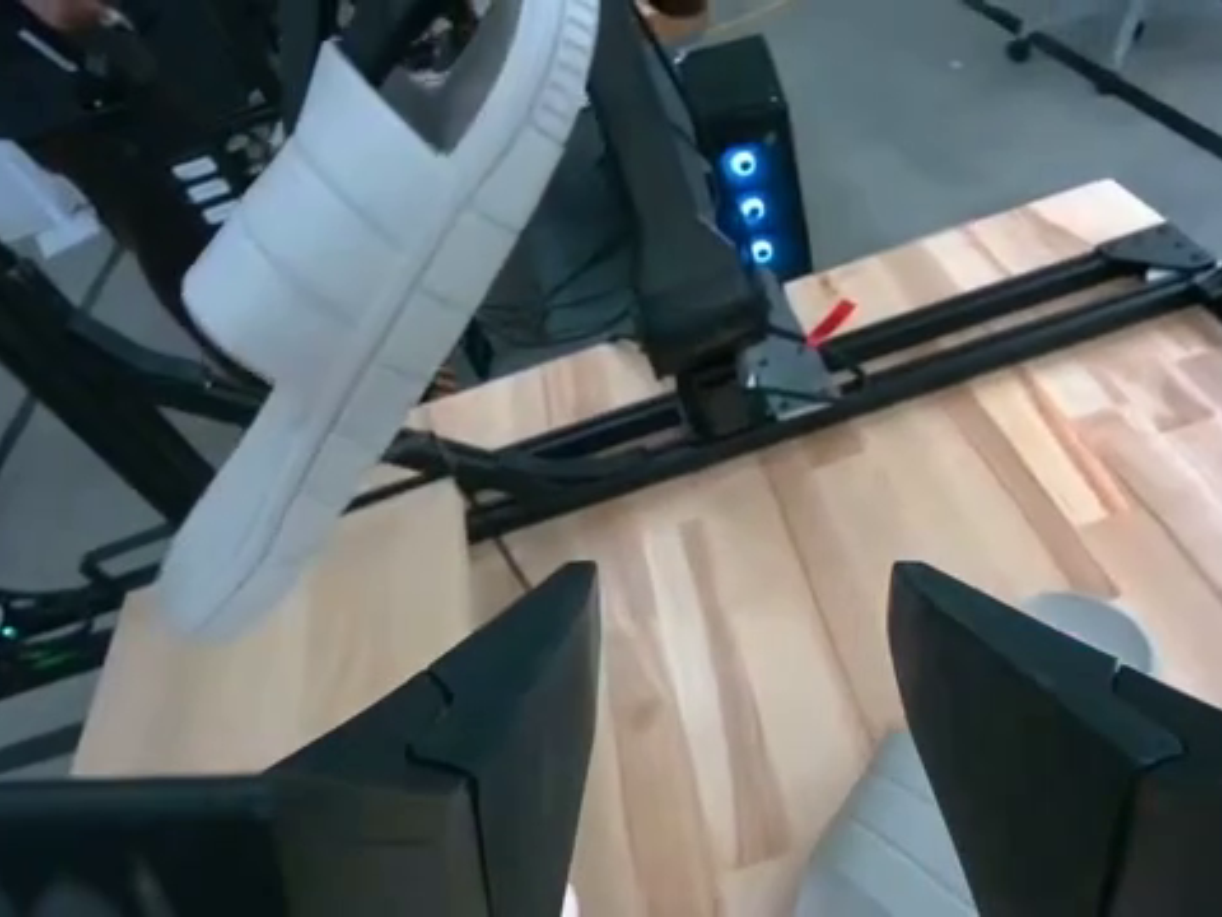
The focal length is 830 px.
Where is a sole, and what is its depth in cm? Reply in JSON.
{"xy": [342, 278], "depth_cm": 20.5}
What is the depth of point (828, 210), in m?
2.344
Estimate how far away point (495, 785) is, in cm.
6.5
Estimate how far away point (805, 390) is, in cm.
61.3
